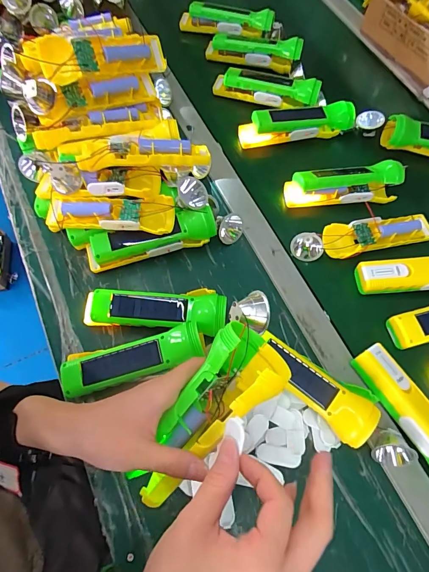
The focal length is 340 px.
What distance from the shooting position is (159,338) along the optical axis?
1.258 ft

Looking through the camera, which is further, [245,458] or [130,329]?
[130,329]

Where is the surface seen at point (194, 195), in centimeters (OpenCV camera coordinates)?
(-2.6, -11.8, 44.4)

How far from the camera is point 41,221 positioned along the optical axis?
0.48 m

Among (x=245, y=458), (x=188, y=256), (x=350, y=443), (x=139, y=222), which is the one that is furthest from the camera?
(x=188, y=256)

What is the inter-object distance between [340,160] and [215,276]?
1.109ft

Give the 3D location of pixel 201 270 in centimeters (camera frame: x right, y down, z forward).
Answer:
(-1.7, -2.1, 47.2)

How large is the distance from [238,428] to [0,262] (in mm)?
1233

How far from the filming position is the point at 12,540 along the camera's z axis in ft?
1.07

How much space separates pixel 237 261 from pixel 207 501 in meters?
0.32

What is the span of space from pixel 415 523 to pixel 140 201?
0.48 m

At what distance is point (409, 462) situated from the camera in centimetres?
37.2

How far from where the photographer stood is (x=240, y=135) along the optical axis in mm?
566

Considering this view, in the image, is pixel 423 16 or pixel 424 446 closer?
pixel 424 446

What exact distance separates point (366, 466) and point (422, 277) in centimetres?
24.6

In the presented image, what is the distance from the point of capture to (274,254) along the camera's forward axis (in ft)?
1.60

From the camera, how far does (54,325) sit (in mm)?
434

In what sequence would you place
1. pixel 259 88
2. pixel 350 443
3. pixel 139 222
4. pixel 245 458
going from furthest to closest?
pixel 259 88 > pixel 139 222 > pixel 350 443 > pixel 245 458

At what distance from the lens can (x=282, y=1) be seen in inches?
33.32

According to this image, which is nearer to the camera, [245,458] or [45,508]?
[245,458]

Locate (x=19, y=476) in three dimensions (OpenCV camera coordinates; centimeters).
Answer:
(-16.8, 16.5, 29.4)

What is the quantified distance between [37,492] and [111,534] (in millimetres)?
110

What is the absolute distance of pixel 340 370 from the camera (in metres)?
0.43
